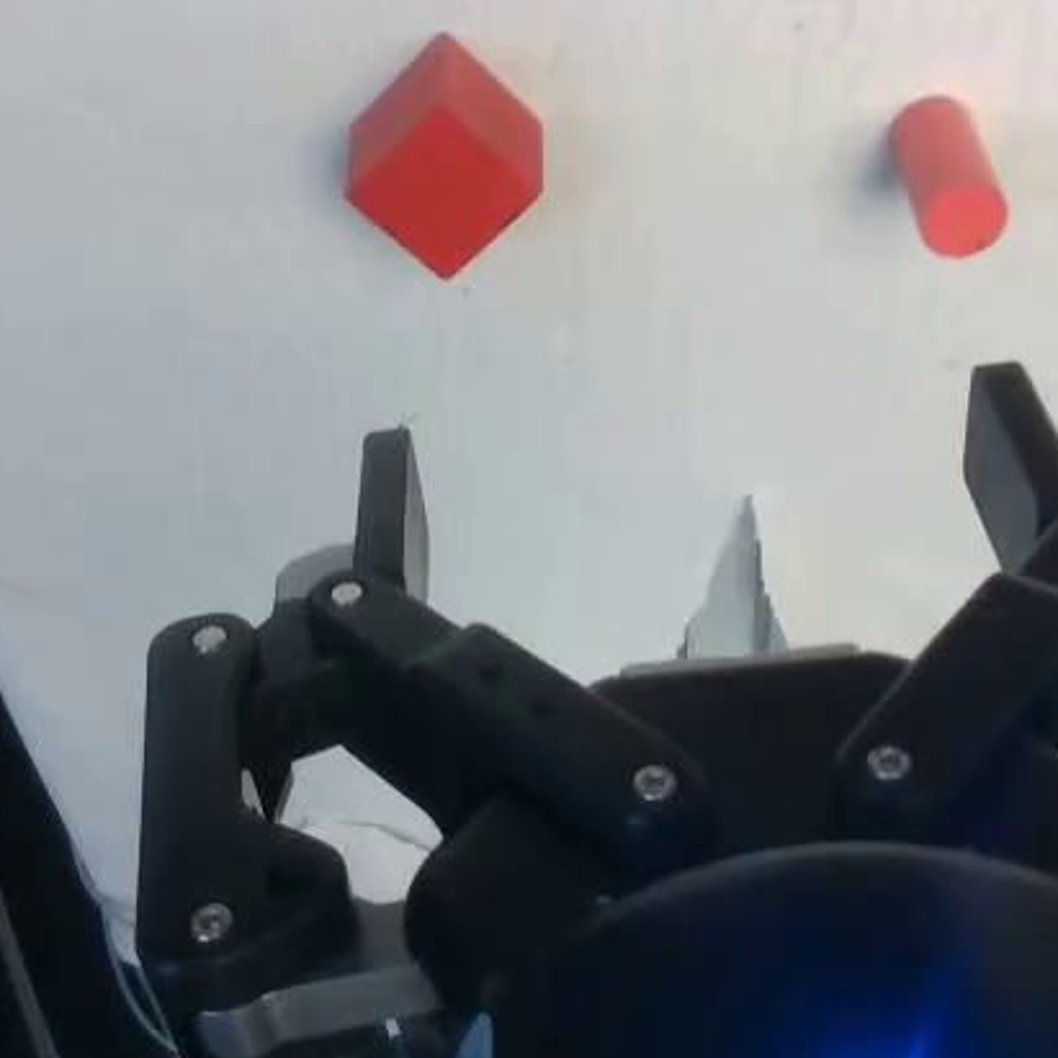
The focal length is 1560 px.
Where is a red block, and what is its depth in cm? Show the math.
Position in the image: (449, 148)
Edge pixels: (381, 227), (509, 93)
Size in pixels = sqrt((509 - 381)^2 + (227 - 93)^2) = 185 px
True size ≈ 6.6 cm
Depth = focal length * true size / size in pixels = 1560 * 6.6 / 185 = 55.7 cm
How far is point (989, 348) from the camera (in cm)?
63.5
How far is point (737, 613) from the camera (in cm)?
73.9
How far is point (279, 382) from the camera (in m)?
0.655
